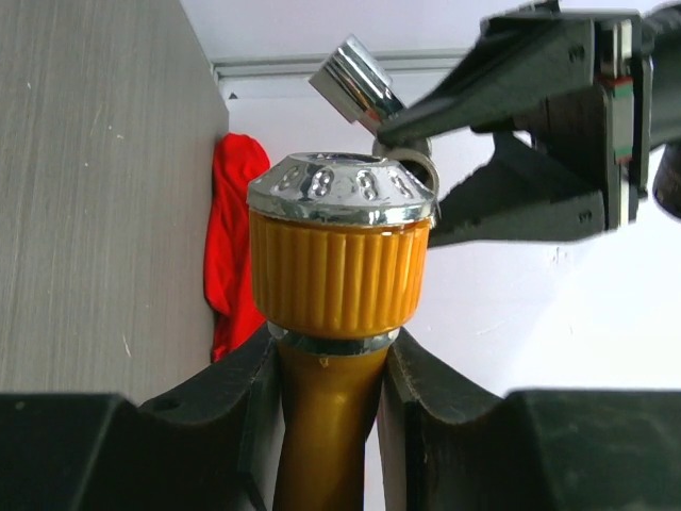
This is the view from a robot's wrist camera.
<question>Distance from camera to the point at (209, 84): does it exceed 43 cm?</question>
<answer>Yep</answer>
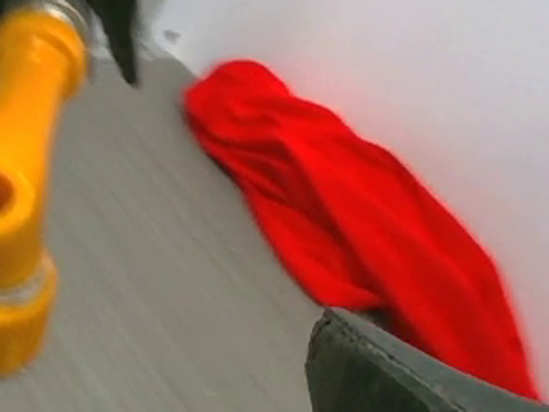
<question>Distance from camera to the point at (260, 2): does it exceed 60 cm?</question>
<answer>Yep</answer>
